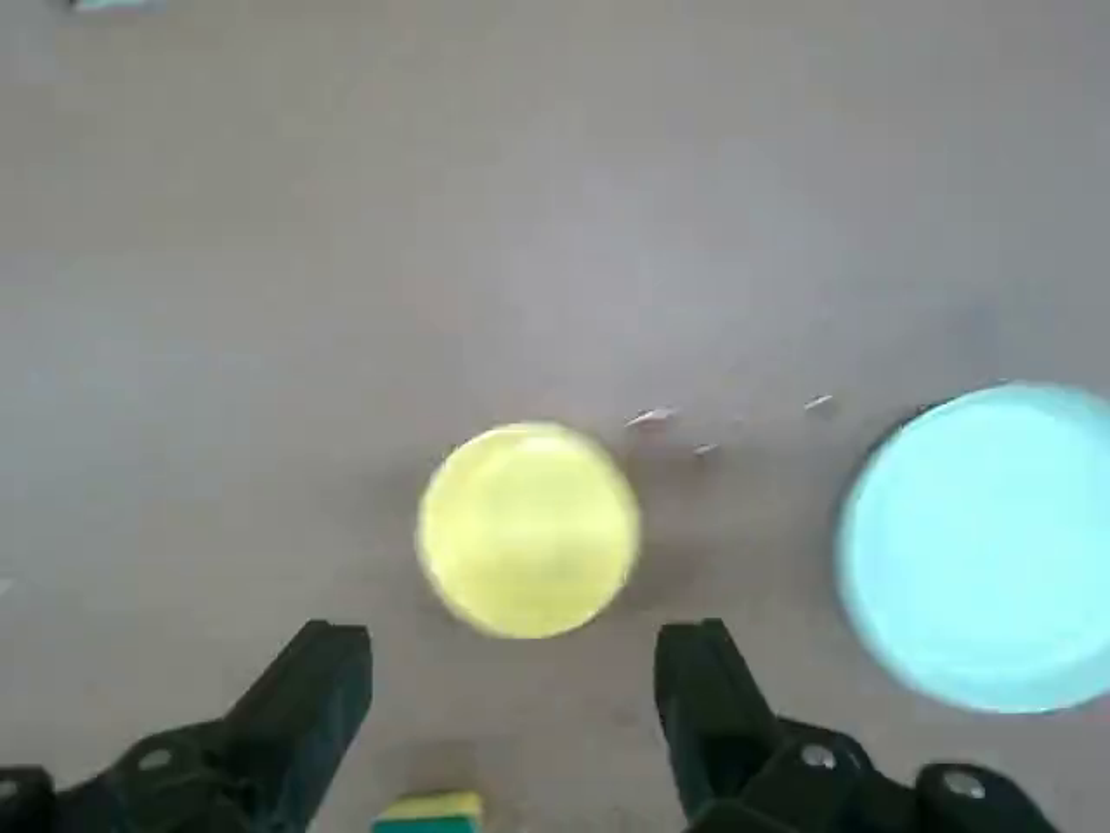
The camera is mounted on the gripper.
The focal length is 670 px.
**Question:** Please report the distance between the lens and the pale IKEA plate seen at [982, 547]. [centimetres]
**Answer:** About 38.3 centimetres

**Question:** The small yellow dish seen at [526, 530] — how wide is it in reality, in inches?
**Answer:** About 4.9 inches

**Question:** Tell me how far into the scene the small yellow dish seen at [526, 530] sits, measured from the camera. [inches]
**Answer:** About 16.0 inches

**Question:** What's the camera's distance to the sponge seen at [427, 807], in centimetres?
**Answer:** About 42.0 centimetres

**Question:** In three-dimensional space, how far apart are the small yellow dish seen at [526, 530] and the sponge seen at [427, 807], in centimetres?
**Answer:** About 18.9 centimetres

